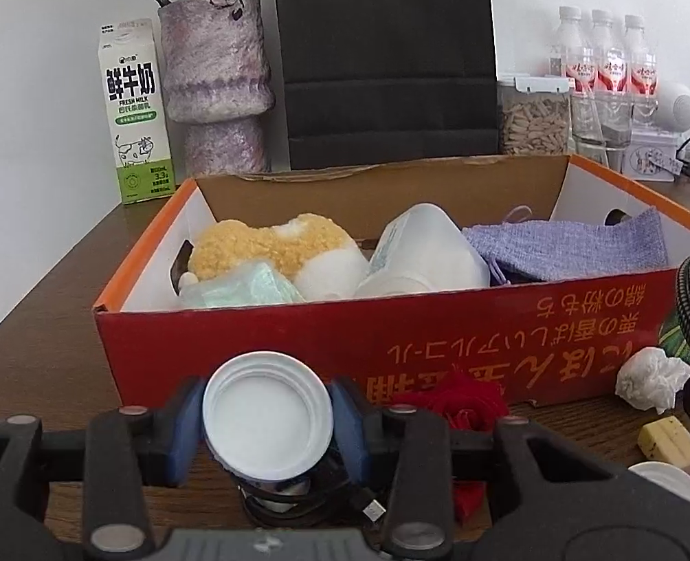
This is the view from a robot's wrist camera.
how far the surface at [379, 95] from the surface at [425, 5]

It's about 12.4 cm.

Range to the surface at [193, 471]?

Estimated at 20.9 cm.

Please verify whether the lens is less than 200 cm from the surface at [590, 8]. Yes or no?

Yes

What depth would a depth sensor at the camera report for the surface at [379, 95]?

About 57.4 cm from the camera.

